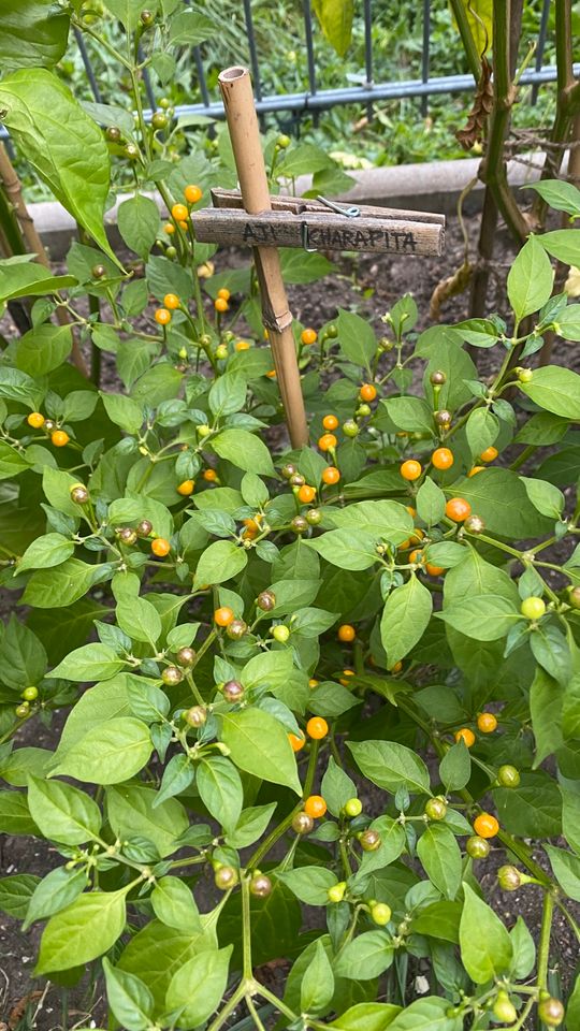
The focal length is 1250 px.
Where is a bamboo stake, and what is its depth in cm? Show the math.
Position in the image: (263, 257)
Edge pixels: (234, 67), (299, 447)
Size in pixels = √((299 - 234)² + (447 - 67)²) = 386 px
Real size ≈ 12.5 cm
Depth = focal length · real size / size in pixels = 1250 · 12.5 / 386 = 40.5 cm
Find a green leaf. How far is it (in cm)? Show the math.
Position in the image: (482, 940)
Edge pixels: (464, 882), (492, 979)
Size in pixels = √((492 - 464)² + (979 - 882)²) = 101 px
Real size ≈ 2.7 cm
Depth = focal length · real size / size in pixels = 1250 · 2.7 / 101 = 33.4 cm
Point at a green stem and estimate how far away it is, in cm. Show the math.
Position in the image: (246, 928)
Edge pixels: (245, 876), (247, 979)
Size in pixels = √((247 - 245)² + (979 - 876)²) = 103 px
Real size ≈ 2.9 cm
Depth = focal length · real size / size in pixels = 1250 · 2.9 / 103 = 35.2 cm
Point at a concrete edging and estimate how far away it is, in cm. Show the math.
Position in the image: (368, 188)
Edge pixels: (38, 227), (540, 167)
Size in pixels = √((540 - 38)² + (227 - 167)²) = 506 px
Real size ≈ 29.8 cm
Depth = focal length · real size / size in pixels = 1250 · 29.8 / 506 = 73.6 cm
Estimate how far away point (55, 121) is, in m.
0.353
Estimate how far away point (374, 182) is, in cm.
73.8
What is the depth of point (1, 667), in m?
0.418
